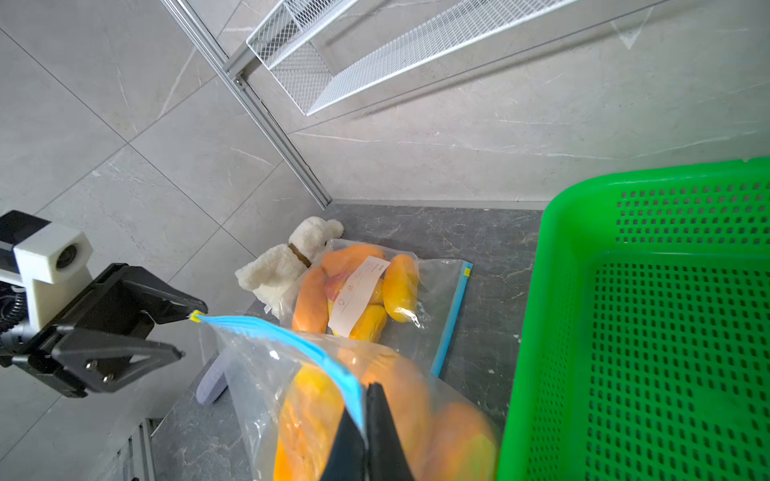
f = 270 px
### To reach the mango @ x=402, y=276, which is stationary, would the green basket @ x=643, y=379 move closer to the camera or farther from the camera?
farther

### Which vertical direction in the frame gets the mango over to the green basket @ x=643, y=379?
down

### The mango stays where it is. Does the green basket @ x=643, y=379 need to be moved left or right to reach it?
left

### Hey, quick question: would the mango be too wide for the gripper if the fingers open to 30 millimeters? Yes or no?
Yes.

